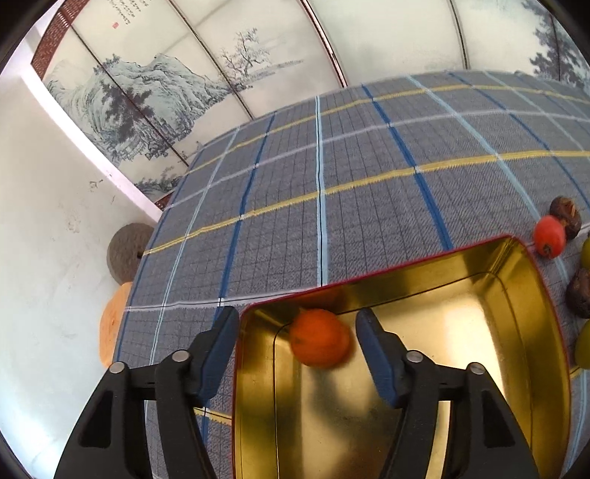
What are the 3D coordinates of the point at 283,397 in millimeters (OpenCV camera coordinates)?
(-8, 110, 134)

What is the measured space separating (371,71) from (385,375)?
0.855m

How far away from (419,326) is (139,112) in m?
1.394

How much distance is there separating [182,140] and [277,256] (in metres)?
1.174

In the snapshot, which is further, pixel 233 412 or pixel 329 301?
pixel 329 301

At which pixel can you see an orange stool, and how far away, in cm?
(113,326), 57.4 cm

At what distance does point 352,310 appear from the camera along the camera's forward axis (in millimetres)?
149

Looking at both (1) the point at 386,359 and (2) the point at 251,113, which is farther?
(2) the point at 251,113

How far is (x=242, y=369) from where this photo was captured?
117 millimetres

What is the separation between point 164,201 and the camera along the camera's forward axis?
1.451 metres

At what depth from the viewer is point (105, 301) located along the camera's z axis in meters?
1.028

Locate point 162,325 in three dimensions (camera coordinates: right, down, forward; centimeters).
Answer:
(-16.0, 10.2, 23.1)

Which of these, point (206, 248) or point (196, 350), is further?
point (206, 248)

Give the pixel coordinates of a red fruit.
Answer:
[548,236]

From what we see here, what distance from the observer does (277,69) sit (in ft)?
2.314

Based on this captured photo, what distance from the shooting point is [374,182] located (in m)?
0.217

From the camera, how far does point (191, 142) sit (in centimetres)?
107.9

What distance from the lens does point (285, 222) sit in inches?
9.39

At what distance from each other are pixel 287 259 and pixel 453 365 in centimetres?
16.0

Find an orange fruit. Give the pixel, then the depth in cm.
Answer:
(320,342), 12.4 cm
